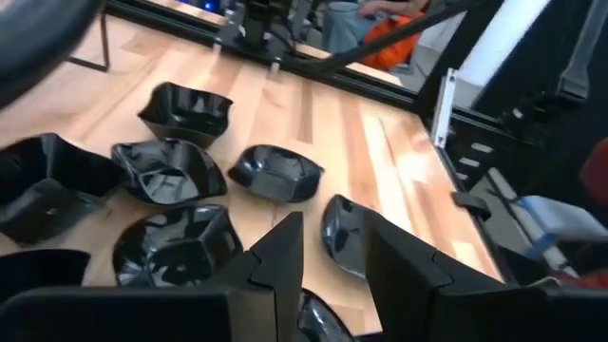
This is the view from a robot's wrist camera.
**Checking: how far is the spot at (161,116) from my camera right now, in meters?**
About 0.334 m from the camera.

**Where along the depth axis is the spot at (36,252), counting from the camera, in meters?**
Maybe 0.182 m.

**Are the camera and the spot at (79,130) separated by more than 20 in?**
No.

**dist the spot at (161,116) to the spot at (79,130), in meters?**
About 0.079 m.

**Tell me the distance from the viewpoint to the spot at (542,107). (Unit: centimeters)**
That's 62.0 cm.

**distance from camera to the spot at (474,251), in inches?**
The spot at (474,251) sits about 14.4 in away.

